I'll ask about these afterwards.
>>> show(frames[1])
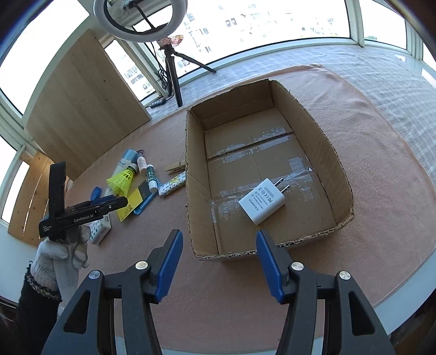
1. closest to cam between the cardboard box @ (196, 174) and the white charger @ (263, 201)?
The white charger
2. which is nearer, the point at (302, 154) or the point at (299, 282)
The point at (299, 282)
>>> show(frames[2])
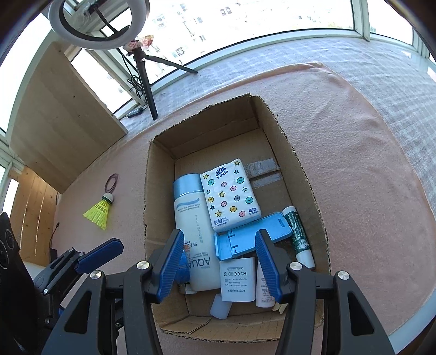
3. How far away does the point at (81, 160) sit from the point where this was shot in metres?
~0.423 m
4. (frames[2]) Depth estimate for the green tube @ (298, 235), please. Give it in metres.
~0.143 m
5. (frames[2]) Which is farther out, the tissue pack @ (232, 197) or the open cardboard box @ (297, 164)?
The tissue pack
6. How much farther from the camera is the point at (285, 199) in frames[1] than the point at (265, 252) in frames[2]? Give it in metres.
0.106 m
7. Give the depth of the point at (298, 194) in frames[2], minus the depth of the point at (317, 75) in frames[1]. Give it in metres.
-0.136 m
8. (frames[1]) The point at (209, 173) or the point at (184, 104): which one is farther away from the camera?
The point at (184, 104)
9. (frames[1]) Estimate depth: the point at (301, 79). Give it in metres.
~0.297 m
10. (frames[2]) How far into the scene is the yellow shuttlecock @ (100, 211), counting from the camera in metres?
~0.272 m
